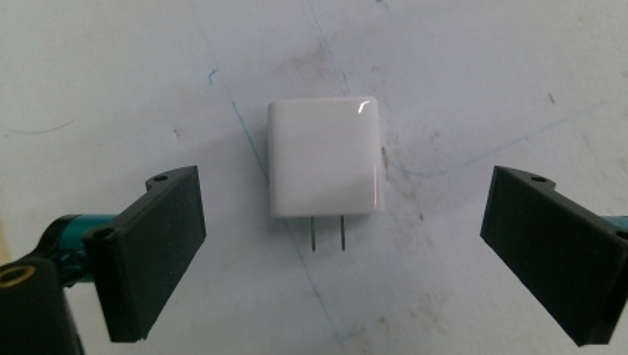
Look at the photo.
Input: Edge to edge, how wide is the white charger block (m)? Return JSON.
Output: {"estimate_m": 0.044}
